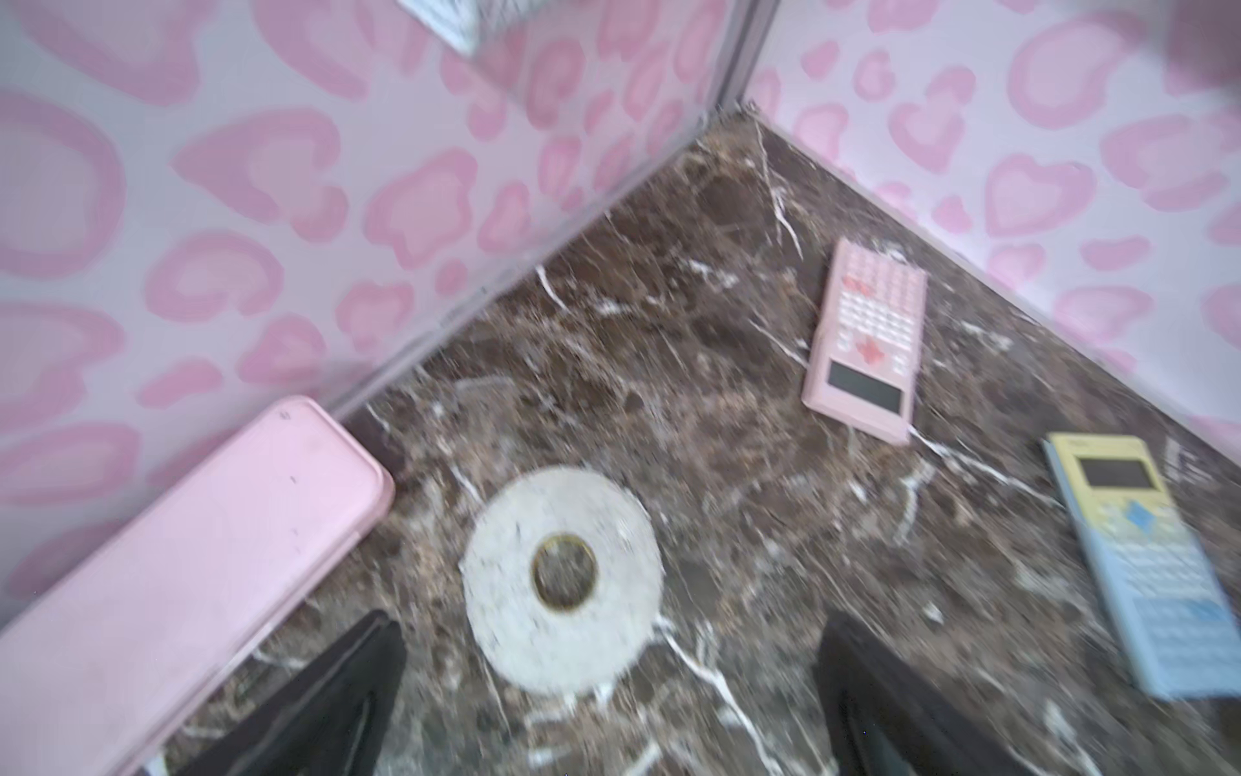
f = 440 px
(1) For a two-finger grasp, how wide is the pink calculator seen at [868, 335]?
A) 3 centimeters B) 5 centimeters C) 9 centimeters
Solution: C)
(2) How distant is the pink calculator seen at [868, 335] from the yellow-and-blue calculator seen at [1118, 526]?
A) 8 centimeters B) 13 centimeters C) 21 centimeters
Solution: C)
